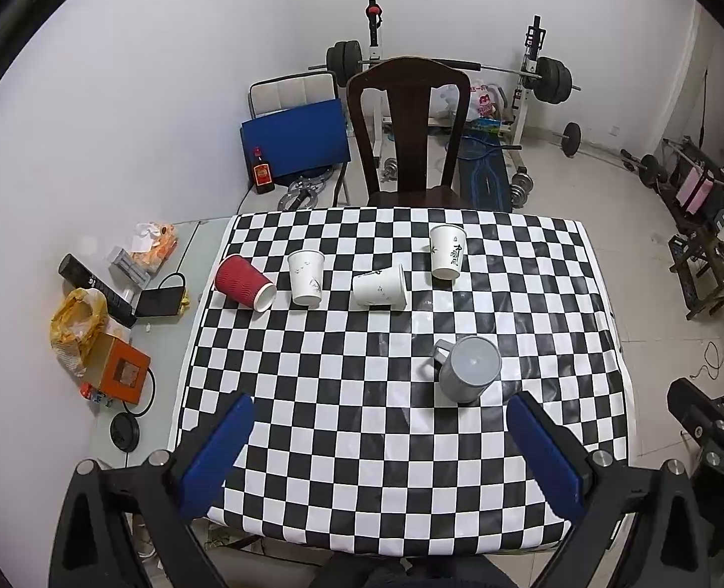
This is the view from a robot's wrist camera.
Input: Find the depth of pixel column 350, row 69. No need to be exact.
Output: 133 centimeters from the camera.
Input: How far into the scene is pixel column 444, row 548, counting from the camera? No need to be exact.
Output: Looks like 31 centimeters.
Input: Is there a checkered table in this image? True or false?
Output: true
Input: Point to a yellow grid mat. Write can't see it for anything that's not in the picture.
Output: can't see it
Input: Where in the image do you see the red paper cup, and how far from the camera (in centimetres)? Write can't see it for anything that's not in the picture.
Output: column 244, row 282, 51 centimeters
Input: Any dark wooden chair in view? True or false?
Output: true
